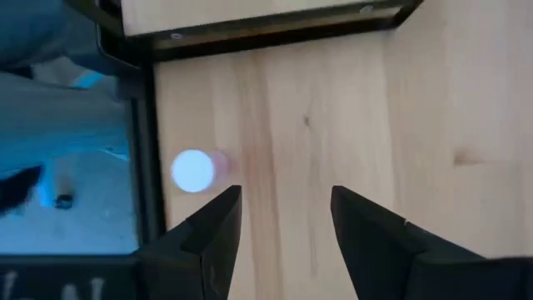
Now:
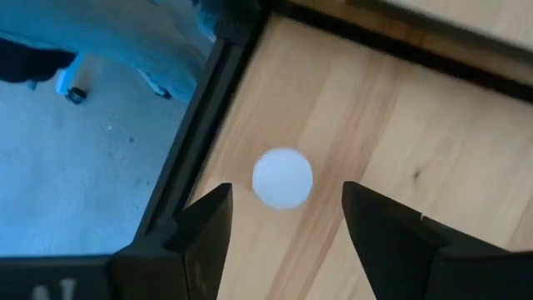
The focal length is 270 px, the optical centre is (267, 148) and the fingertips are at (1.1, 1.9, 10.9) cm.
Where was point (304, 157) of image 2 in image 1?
[226, 151]
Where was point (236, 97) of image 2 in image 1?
[160, 134]
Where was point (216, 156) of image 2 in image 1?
[168, 180]
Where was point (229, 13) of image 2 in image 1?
[119, 78]
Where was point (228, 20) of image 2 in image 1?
[124, 85]
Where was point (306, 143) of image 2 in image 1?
[223, 142]
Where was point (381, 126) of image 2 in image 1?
[266, 100]
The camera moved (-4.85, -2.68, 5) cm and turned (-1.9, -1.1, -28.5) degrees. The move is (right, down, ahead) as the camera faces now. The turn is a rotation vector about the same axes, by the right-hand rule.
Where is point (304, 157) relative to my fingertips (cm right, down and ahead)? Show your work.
In image 1: (226, 151)
Lens distortion: small
Corrected for the turn = (226, 151) rotated by (1.9, 1.1, 28.5) degrees = (237, 124)
Disparity in x = 237 - 304 = -67 px
Pixels from centre = 237 - 267 = -30 px
Depth = (focal length × move right - pixels from centre × move ahead) / disparity = (270 × (-4.85) - (-30) × 5) / (-67) = (-1309.5 - (-150)) / (-67) = -1159.5 / (-67) = 17.3 cm
Right of the camera = (x - centre x) × depth / focal length = (304 - 267) × 17.3 / 270 = 2.4 cm
Down from the camera = (y - centre y) × depth / focal length = (157 - 148) × 17.3 / 270 = 0.6 cm
Offset = (right, down, depth) - fingertips = (2.4, 0.6, 17.3) - (1.1, 1.9, 10.9) = (1.3, -1.3, 6.4) cm
Between the fingers? no
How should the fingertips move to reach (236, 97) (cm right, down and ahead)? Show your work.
In image 1: (160, 134)
Lens distortion: small
Corrected for the turn = (160, 134) rotated by (1.9, 1.1, 28.5) degrees = (187, 77)
Disparity in x = 187 - 236 = -49 px
Pixels from centre = 187 - 267 = -80 px
Depth = (focal length × move right - pixels from centre × move ahead) / disparity = (270 × (-4.85) - (-80) × 5) / (-49) = (-1309.5 - (-400)) / (-49) = -909.5 / (-49) = 18.6 cm
Right of the camera = (x - centre x) × depth / focal length = (236 - 267) × 18.6 / 270 = -2.1 cm
Down from the camera = (y - centre y) × depth / focal length = (97 - 148) × 18.6 / 270 = -3.5 cm
Offset = (right, down, depth) - fingertips = (-2.1, -3.5, 18.6) - (1.1, 1.9, 10.9) = (-3.2, -5.4, 7.7) cm
Between the fingers? no
